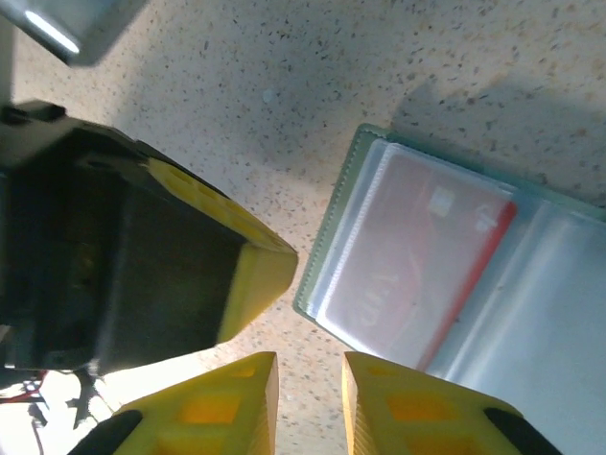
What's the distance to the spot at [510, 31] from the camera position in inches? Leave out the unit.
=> 5.7
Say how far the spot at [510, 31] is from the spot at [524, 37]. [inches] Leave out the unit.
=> 0.2
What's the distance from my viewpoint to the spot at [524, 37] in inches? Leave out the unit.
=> 5.6
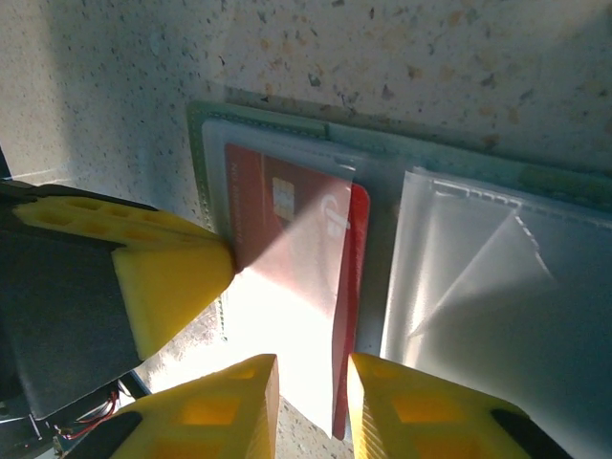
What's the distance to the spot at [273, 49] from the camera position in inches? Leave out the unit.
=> 3.9
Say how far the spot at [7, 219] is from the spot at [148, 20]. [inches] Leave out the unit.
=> 3.4
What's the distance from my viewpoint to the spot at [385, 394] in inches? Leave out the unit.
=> 2.7
